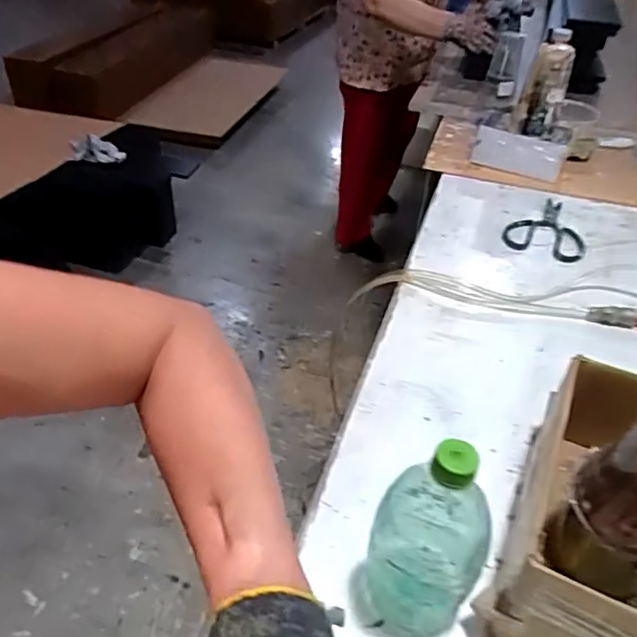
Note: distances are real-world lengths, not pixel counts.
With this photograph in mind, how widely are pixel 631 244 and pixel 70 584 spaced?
139.3 centimetres

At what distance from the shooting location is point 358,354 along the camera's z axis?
78.98 inches

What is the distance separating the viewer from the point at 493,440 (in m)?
0.664

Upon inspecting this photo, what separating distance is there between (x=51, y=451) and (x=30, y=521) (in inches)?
8.70

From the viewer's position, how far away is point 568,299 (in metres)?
0.873

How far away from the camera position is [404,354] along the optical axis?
768 mm

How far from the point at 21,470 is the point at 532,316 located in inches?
56.52

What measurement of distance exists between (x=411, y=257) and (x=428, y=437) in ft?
1.192

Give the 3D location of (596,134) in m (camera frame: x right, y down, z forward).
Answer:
(0.602, -0.400, 1.280)

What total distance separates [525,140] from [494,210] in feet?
0.615

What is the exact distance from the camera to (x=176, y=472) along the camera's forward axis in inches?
12.59

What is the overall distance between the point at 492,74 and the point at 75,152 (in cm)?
173.5

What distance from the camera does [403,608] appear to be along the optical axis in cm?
49.1

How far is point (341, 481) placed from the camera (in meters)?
0.611

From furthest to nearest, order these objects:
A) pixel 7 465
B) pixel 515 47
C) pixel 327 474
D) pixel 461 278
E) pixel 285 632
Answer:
1. pixel 7 465
2. pixel 515 47
3. pixel 461 278
4. pixel 327 474
5. pixel 285 632

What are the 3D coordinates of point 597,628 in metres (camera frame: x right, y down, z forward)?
(0.200, 0.223, 0.424)

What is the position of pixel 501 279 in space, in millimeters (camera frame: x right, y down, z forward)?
(277, -58, 892)

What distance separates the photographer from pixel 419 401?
2.299ft

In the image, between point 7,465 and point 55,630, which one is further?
point 7,465

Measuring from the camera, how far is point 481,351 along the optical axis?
30.54 inches

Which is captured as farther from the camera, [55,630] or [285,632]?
[55,630]

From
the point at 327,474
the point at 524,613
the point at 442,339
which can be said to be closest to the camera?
the point at 524,613

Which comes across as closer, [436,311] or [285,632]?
[285,632]
